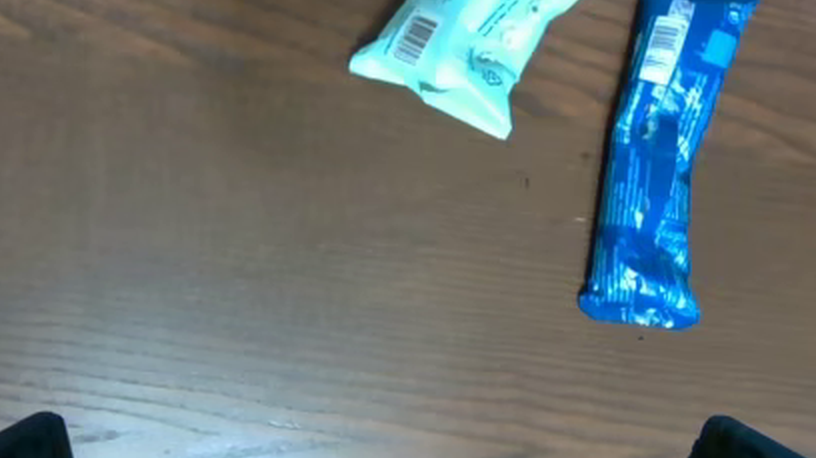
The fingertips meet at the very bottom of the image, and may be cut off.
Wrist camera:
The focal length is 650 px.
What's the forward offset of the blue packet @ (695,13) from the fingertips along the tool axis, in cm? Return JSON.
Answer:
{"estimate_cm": 28.6}
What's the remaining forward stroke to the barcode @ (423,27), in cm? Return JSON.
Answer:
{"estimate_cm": 24.9}
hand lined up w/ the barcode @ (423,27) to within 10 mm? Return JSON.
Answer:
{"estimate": false}
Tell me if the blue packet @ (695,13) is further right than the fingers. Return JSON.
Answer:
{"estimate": true}
